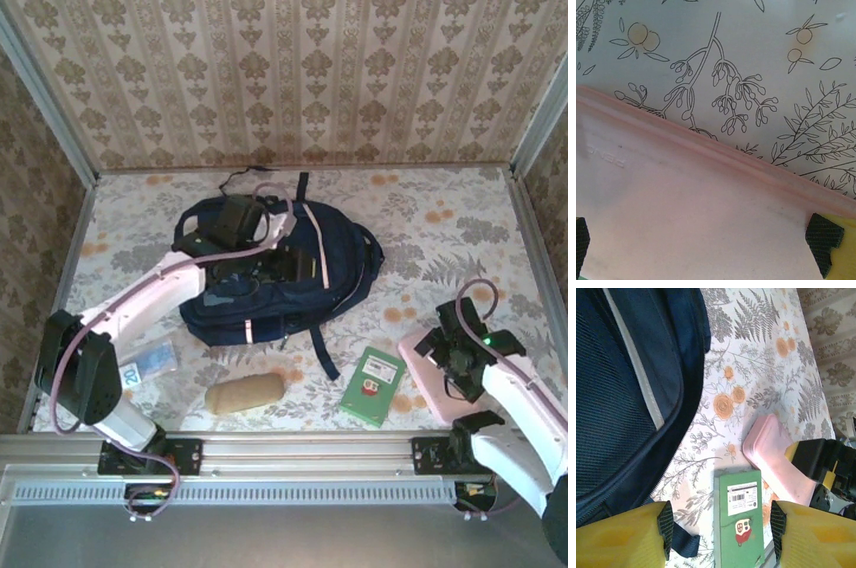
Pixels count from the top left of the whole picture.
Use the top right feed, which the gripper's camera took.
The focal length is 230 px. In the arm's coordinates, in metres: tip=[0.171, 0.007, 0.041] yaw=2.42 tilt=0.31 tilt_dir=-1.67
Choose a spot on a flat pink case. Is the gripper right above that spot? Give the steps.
Flat pink case: at (684, 204)
Spot straight below the gripper: (704, 210)
Error right in the image ≈ -0.009 m
Error up in the image ≈ 0.003 m
Image right, in the arm's axes = (cos(yaw), sin(yaw)) = (cos(2.42), sin(2.42)) = (-0.751, 0.661)
Image up, in the arm's axes = (-sin(yaw), cos(yaw)) = (-0.661, -0.751)
Move = error right · image right + error up · image up = -0.009 · (-0.751, 0.661) + 0.003 · (-0.661, -0.751) = (0.005, -0.008) m
New position = tip + move = (0.171, 0.007) + (0.005, -0.008) = (0.176, -0.001) m
Distance to move = √(0.005² + (-0.008)²) = 0.009 m
Lined up (within 0.02 m)? 0.009 < 0.02, so yes
